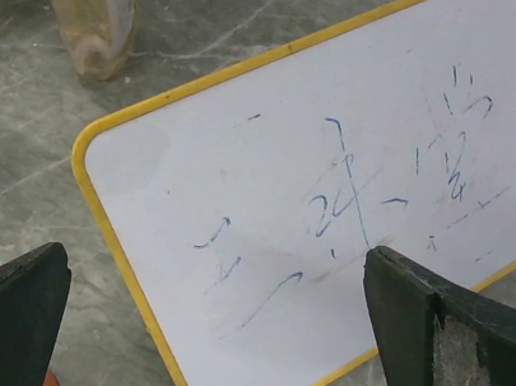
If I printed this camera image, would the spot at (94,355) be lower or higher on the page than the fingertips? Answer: lower
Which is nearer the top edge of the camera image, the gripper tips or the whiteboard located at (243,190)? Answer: the whiteboard located at (243,190)
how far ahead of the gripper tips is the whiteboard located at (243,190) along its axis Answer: 9.2 cm
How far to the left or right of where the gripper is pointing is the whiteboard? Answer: 0.8 cm right
